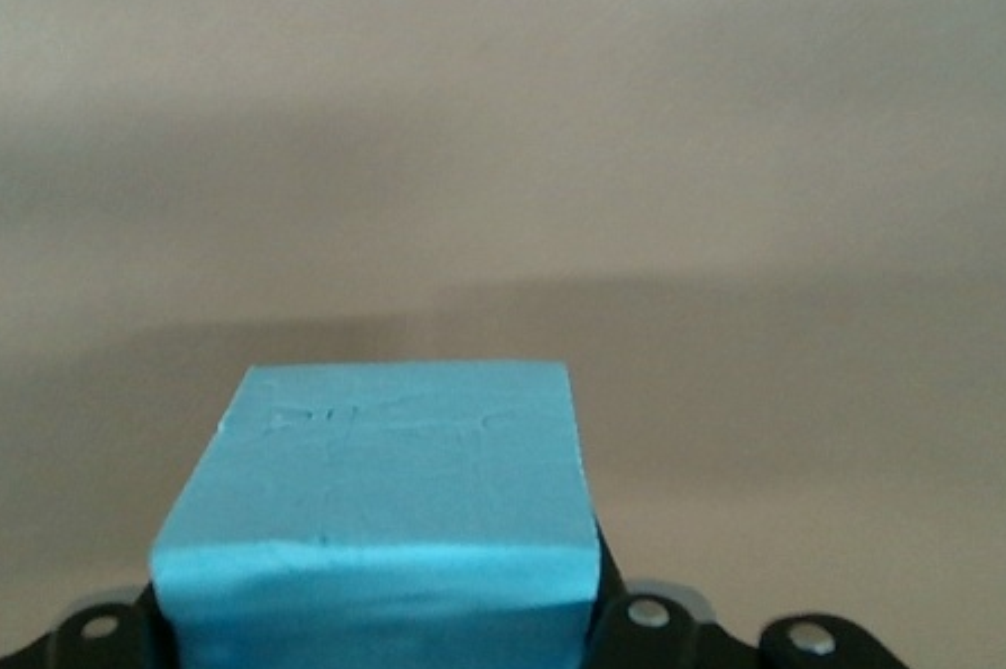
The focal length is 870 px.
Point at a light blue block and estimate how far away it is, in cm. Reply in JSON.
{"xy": [378, 548], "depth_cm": 10.8}
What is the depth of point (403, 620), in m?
0.109
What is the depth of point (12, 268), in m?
0.233
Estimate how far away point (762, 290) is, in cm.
23.6
